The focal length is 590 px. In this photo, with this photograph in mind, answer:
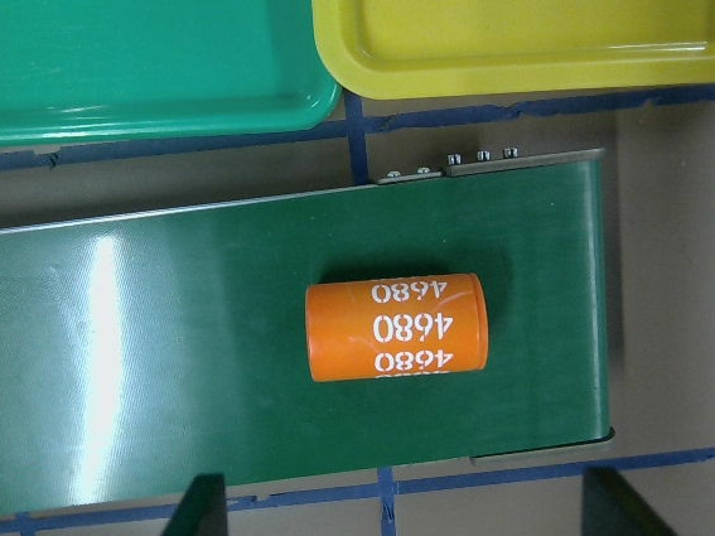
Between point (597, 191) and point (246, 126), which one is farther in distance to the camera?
point (246, 126)

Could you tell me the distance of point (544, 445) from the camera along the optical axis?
31.2 centimetres

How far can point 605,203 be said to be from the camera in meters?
0.360

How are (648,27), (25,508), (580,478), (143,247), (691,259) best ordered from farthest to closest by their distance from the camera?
(580,478) > (691,259) > (648,27) > (25,508) > (143,247)

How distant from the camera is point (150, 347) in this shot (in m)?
0.298

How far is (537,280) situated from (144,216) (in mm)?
197

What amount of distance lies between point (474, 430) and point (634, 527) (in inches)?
7.75

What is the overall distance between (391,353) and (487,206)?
3.46 inches

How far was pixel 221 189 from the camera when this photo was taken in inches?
13.82

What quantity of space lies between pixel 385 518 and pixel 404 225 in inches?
8.75

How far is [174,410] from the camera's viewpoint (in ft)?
0.998

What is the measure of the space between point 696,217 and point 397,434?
0.230 m

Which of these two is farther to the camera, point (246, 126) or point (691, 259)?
point (691, 259)

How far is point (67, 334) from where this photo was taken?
295 millimetres

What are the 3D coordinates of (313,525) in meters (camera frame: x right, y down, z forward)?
(-0.030, 0.176, 0.399)

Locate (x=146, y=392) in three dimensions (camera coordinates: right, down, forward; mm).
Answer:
(-109, 64, 302)

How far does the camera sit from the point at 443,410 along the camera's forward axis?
0.308 m

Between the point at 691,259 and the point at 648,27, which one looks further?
the point at 691,259

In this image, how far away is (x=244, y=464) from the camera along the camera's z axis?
0.311m

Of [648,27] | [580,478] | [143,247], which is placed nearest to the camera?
[143,247]

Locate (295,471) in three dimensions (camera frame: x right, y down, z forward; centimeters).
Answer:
(-3.3, 10.8, 31.2)

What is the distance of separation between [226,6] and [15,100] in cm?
13.2

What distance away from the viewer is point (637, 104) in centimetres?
34.9
